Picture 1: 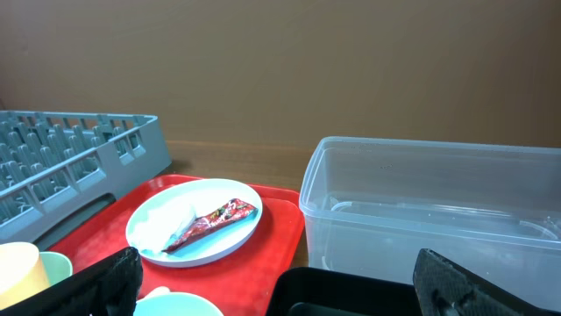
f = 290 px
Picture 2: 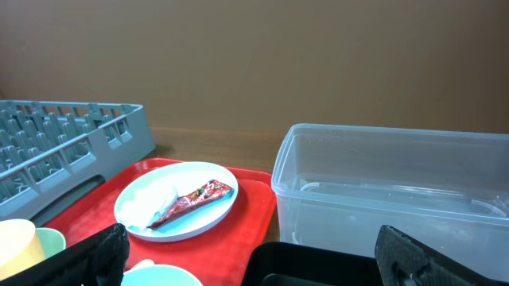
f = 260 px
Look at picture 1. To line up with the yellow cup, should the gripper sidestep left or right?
left
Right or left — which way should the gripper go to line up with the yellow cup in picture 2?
left
